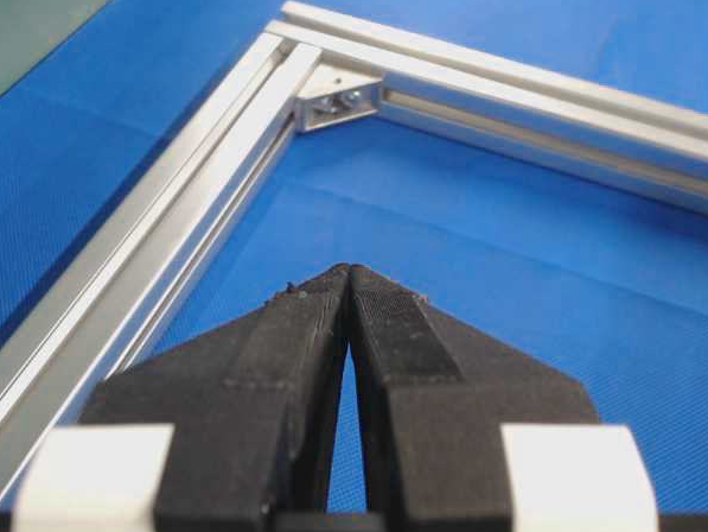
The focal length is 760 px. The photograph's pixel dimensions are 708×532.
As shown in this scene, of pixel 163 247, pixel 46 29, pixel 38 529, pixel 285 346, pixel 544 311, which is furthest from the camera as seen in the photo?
pixel 46 29

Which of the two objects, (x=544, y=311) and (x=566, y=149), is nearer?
(x=544, y=311)

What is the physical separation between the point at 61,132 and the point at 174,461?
297mm

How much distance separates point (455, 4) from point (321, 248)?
7.87 inches

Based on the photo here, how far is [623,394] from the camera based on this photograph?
0.870ft

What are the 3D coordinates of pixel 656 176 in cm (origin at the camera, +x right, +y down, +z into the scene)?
(12.8, -3.8, 32.2)

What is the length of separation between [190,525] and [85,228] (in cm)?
25.4

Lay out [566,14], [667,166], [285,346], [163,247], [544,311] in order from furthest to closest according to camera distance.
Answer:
[566,14], [667,166], [544,311], [163,247], [285,346]

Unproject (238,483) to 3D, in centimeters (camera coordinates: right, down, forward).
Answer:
(-1.0, 1.8, 6.3)

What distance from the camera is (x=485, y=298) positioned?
0.944ft

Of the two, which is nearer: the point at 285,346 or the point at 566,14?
the point at 285,346

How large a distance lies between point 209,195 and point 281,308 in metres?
0.173

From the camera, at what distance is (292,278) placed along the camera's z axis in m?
0.286

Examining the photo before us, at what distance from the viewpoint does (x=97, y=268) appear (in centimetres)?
24.8

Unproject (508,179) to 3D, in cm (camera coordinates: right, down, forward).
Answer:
(6.7, -3.8, 33.1)

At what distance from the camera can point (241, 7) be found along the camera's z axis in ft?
1.322

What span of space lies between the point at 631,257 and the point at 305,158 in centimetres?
14.2

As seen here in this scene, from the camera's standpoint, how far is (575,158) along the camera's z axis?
32.7 cm

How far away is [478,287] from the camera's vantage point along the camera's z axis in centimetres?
29.1

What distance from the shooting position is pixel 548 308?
0.287 m

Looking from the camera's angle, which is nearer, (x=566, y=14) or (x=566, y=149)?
(x=566, y=149)

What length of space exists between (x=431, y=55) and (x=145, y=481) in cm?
30.6

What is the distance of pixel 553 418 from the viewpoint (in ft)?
0.233
